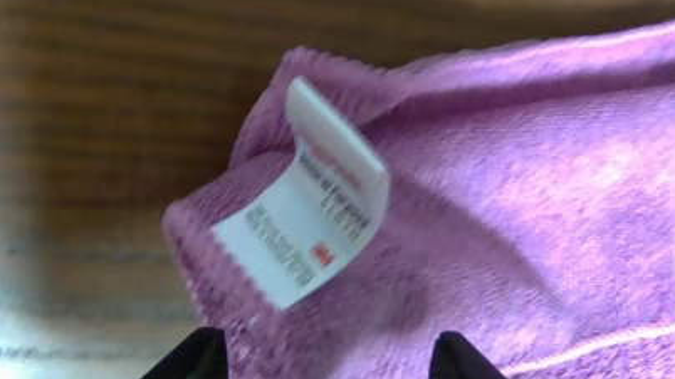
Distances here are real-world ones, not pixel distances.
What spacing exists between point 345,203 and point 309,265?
1.2 centimetres

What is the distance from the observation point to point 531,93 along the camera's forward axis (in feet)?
0.476

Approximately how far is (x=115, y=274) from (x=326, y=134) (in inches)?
2.55

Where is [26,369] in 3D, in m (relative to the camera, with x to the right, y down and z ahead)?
(-0.067, 0.039, 0.116)

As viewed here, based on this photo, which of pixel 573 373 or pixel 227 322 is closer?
pixel 227 322

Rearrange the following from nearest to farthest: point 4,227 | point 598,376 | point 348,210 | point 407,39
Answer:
point 348,210 < point 4,227 < point 407,39 < point 598,376

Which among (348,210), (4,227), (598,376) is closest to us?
(348,210)

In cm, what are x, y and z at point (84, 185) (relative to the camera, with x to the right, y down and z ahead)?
(-5.4, -0.1, 11.4)

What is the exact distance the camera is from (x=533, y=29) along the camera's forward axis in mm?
150

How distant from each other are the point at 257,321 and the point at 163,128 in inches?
1.93

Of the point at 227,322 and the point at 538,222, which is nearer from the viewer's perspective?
the point at 227,322

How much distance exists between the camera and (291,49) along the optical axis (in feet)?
0.412

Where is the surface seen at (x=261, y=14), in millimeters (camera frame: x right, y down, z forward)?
(-17, -40, 122)

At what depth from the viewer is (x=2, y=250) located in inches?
4.36

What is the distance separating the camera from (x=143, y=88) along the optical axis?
11.5 cm

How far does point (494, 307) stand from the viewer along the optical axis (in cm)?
12.9

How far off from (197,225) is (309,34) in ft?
0.181

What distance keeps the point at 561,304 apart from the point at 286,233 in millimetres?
91

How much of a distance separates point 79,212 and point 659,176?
152 millimetres

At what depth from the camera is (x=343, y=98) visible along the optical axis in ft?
0.396

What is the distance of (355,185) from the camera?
8.6 centimetres

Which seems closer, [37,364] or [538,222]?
[37,364]

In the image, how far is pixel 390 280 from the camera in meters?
0.115
